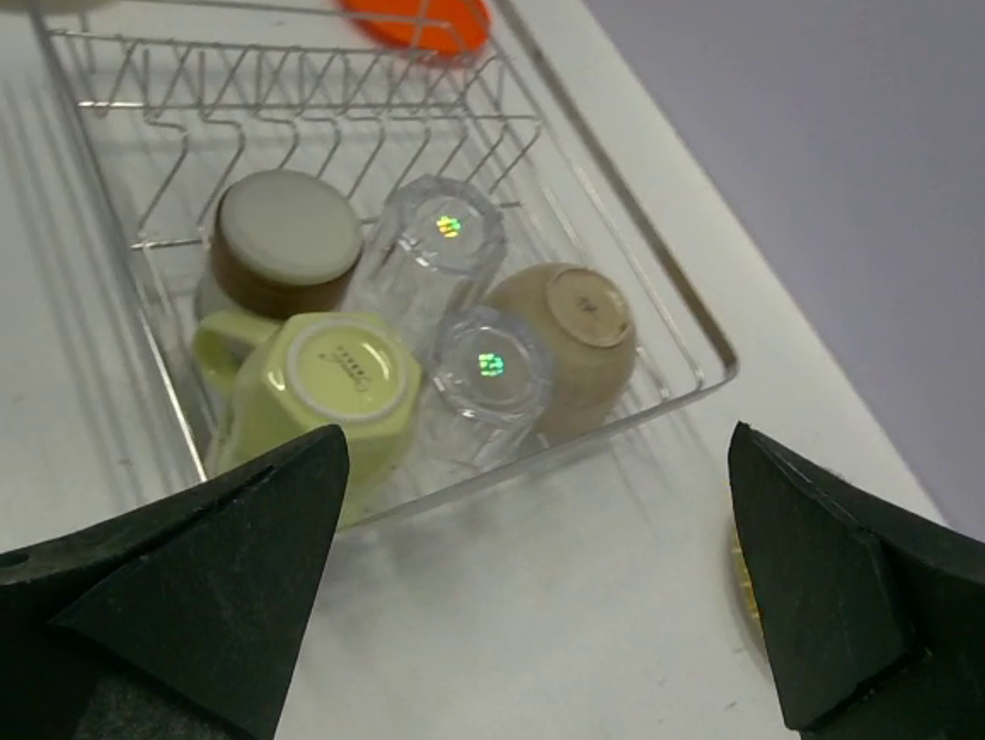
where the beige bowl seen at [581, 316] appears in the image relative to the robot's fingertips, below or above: above
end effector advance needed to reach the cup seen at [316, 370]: 81 millimetres
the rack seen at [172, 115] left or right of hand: left
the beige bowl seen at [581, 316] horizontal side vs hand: right
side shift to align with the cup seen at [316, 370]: left 89 millimetres
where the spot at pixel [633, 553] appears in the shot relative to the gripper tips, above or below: below
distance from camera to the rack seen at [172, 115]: 453 millimetres
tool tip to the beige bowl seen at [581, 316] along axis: 200 millimetres
